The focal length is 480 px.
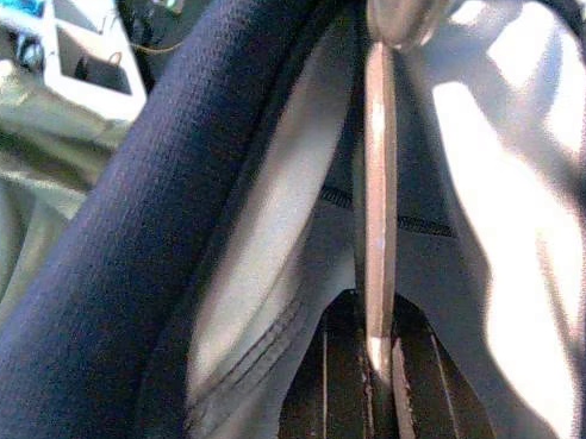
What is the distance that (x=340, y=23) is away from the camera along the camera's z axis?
0.297 ft

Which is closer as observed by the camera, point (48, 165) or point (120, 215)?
point (120, 215)

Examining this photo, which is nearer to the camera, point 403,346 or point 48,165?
point 403,346

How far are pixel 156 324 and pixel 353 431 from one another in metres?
0.035

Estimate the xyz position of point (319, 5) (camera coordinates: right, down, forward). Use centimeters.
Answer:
(0.5, -3.8, 8.6)

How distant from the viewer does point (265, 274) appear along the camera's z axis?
94 millimetres

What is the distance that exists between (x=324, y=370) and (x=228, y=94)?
46mm

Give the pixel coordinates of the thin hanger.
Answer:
(379, 259)

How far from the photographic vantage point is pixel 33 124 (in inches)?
13.51

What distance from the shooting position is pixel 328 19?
8.6 cm

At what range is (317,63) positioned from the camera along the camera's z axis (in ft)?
0.296

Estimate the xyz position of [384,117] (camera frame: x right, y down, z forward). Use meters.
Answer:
(0.015, -0.017, 0.079)

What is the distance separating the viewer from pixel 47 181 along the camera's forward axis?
34.3 centimetres

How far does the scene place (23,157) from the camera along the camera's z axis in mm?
341

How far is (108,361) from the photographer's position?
7.2 centimetres

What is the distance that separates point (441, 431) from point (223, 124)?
0.056 metres
